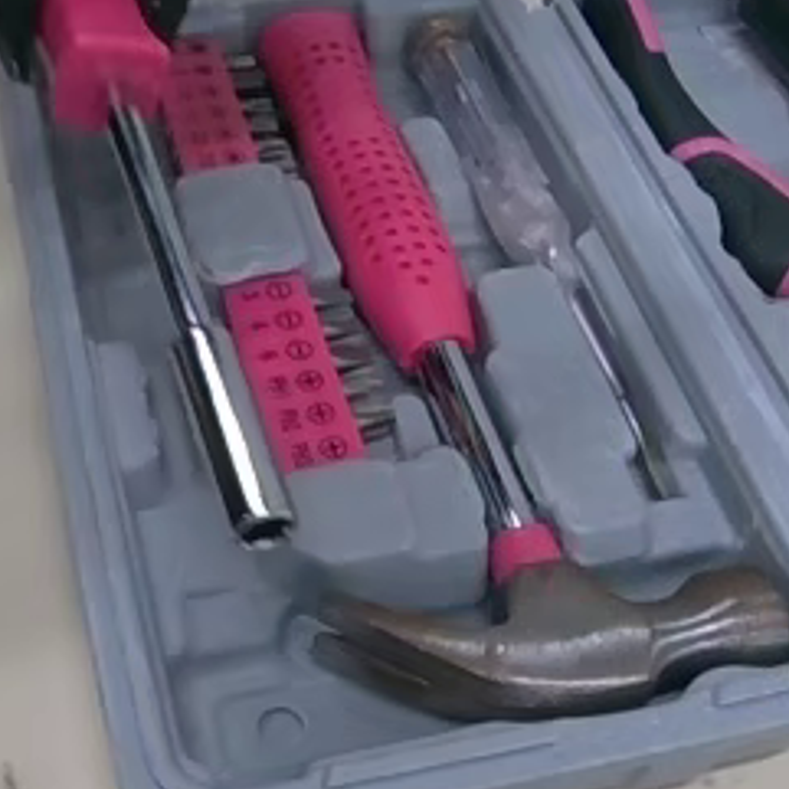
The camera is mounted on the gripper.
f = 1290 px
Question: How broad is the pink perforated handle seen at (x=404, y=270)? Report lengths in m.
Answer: Approximately 0.021 meters

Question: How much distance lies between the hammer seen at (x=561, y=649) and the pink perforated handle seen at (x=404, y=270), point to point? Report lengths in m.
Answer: Approximately 0.085 meters

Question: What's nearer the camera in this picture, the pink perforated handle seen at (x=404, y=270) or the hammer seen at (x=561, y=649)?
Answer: The hammer

